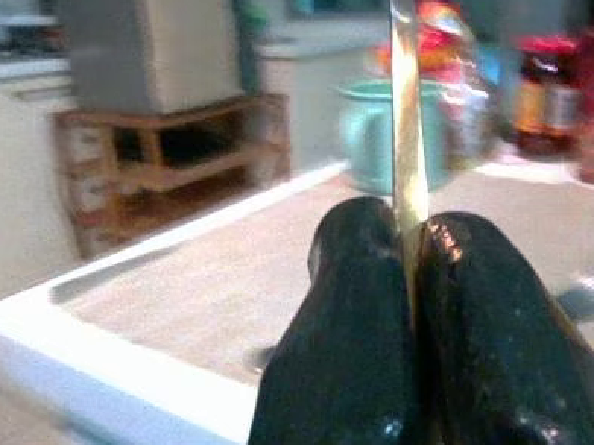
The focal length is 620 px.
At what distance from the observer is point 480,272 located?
0.072 metres

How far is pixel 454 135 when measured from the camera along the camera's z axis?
0.505 m

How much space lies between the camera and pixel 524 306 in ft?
0.215

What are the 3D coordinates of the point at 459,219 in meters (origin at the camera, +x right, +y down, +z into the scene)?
(0.024, 0.000, 0.087)

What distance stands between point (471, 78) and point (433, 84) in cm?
4.1

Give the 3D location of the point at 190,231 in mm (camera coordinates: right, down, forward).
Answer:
(-72, 6, 432)

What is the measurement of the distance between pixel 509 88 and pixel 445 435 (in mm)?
548

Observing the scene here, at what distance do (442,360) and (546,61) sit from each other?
51.4 cm

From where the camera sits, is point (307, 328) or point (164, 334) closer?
point (307, 328)

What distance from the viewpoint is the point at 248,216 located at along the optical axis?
1.495 ft

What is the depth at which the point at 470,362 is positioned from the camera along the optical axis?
6.3cm

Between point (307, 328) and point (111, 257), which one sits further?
point (111, 257)

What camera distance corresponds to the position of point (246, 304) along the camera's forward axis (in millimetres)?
328

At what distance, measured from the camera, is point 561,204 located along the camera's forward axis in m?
0.429

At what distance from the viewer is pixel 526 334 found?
6.2 centimetres

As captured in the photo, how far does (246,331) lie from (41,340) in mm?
100
